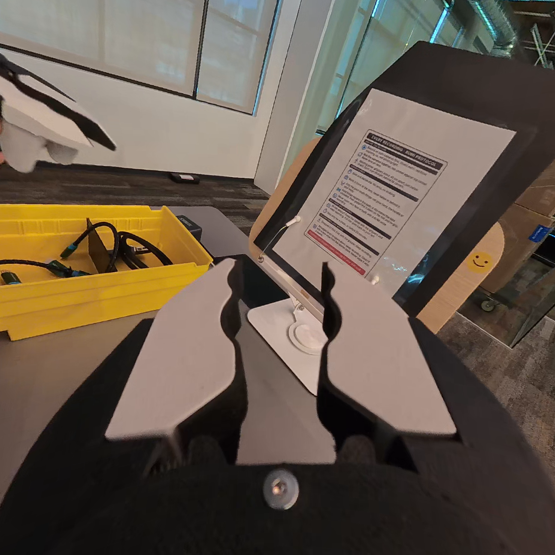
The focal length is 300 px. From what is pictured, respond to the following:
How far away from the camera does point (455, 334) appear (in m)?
2.239

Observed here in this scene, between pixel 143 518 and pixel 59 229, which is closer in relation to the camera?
pixel 143 518

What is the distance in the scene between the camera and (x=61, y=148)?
29.3 cm

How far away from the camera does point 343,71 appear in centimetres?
389.4

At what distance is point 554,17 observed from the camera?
381.2 centimetres

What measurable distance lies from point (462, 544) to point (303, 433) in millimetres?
423

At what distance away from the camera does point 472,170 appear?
34.6 centimetres

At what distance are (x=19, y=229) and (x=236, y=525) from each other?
2.067 feet

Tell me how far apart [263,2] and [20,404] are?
12.170ft

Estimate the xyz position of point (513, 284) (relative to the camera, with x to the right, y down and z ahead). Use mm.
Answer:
(2650, 84, 3300)

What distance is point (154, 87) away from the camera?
2706mm

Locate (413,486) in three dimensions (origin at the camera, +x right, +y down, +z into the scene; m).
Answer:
(0.023, 0.035, 0.050)

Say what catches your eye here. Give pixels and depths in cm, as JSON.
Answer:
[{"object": "grey table", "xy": [23, 382], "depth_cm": 37.4}, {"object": "yellow bin", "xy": [89, 302], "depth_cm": 43.8}]

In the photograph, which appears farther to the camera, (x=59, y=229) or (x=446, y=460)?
(x=59, y=229)

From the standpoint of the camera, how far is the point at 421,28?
14.071 ft

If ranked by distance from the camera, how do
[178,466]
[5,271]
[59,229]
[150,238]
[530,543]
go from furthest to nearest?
[150,238] > [59,229] > [5,271] > [178,466] > [530,543]

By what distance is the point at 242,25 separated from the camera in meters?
2.860

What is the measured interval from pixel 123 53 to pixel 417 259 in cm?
305.1
